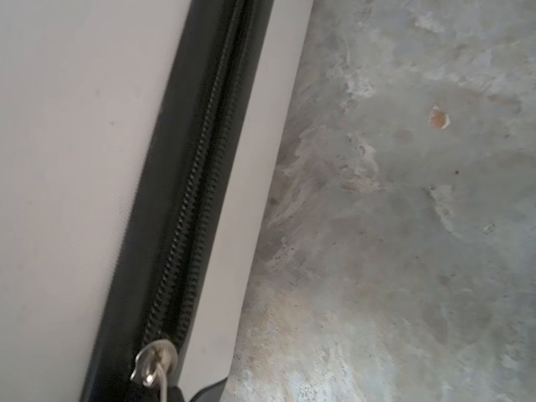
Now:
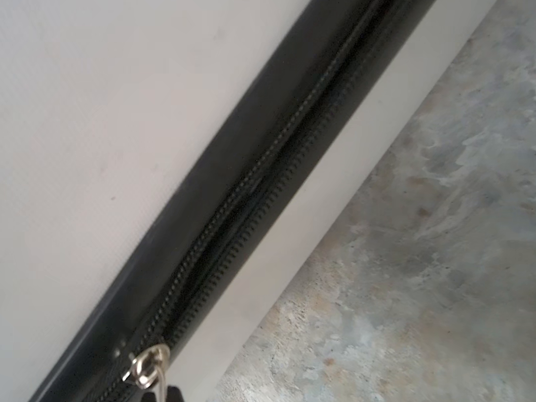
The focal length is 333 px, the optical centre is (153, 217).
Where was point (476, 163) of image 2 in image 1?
[309, 153]
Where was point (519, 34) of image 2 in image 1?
[334, 35]
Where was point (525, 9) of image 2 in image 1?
[337, 12]
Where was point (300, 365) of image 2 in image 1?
hidden
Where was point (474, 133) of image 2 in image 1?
[307, 126]
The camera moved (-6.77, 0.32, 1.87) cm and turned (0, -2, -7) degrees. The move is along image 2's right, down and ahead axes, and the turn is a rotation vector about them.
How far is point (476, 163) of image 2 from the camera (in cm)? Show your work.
In image 1: (309, 153)
Lens distortion: small
Without the rotation = (309, 153) rotated by (0, 2, 7) degrees = (330, 172)
Parallax in x = 330 − 476 = -146 px
Pixels from centre = 330 − 153 = 177 px
Depth = (focal length × move right − pixels from centre × move ahead) ÷ parallax = (333 × (-6.77) − 177 × 1.87) ÷ (-146) = (-2254.41 − 330.99) ÷ (-146) = -2585.4 ÷ (-146) = 17.7 cm
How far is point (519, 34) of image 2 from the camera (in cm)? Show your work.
In image 1: (334, 35)
Lens distortion: small, but non-square pixels can throw off triangulation
Depth ≈ 17.9 cm
